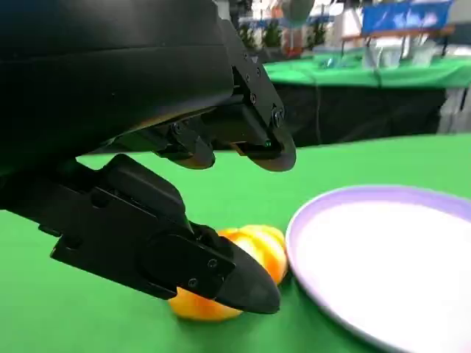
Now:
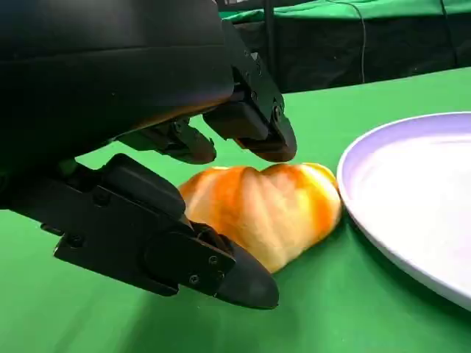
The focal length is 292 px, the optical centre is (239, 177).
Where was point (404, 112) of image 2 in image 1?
[344, 178]
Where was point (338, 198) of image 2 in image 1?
[284, 258]
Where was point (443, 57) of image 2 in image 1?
[382, 121]
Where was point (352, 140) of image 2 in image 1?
[302, 202]
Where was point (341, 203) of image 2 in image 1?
[287, 261]
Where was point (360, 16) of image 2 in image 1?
[314, 83]
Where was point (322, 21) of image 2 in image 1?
[283, 85]
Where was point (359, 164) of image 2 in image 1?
[305, 227]
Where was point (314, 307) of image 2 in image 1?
[265, 344]
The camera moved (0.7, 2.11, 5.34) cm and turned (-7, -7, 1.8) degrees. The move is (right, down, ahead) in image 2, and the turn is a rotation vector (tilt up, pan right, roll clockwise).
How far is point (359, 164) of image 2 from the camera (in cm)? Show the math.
In image 1: (305, 227)
Lens distortion: small
Corrected for the turn = (305, 227) rotated by (7, 7, -1.8) degrees = (344, 189)
Shift in y = 189 - 164 = 25 px
Pixels from centre = 189 - 177 = 12 px
Depth = (focal length * move down - pixels from centre * move ahead) / shift = (292 * 2.11 - 12 * 5.34) / 25 = (616.12 - 64.08) / 25 = 552.04 / 25 = 22.1 cm
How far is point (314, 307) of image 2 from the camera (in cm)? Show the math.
In image 1: (265, 344)
Lens distortion: small
Corrected for the turn = (265, 344) rotated by (7, 7, -1.8) degrees = (303, 301)
Shift in x = 303 - 314 = -11 px
Pixels from centre = 303 - 239 = 64 px
Depth = (focal length * move right - pixels from centre * move ahead) / shift = (292 * 0.7 - 64 * 5.34) / (-11) = (204.4 - 341.76) / (-11) = -137.36 / (-11) = 12.5 cm
